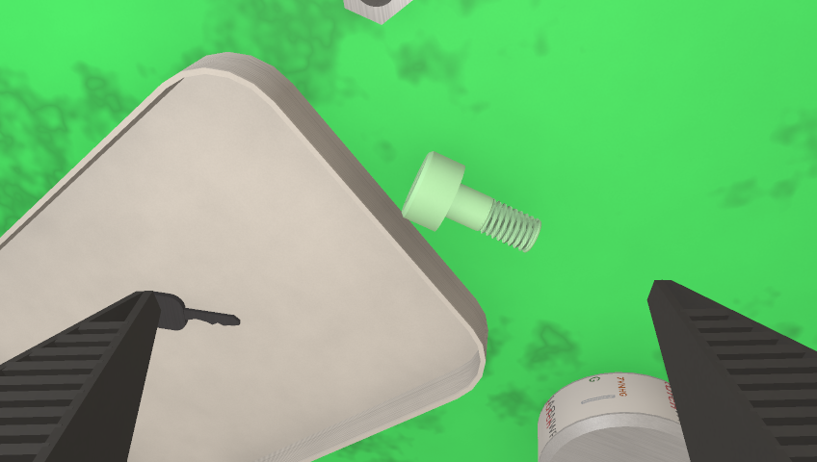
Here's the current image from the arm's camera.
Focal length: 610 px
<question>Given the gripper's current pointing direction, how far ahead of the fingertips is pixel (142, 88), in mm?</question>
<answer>171 mm</answer>
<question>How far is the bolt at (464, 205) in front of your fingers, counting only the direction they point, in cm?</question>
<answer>11.8 cm</answer>
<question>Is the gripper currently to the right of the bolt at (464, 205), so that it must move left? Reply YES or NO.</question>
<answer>NO</answer>
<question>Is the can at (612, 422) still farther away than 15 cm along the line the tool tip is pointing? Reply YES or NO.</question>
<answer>NO</answer>
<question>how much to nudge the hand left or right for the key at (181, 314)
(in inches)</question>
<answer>left: 4.7 in</answer>
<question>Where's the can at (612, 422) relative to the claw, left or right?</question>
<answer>right</answer>
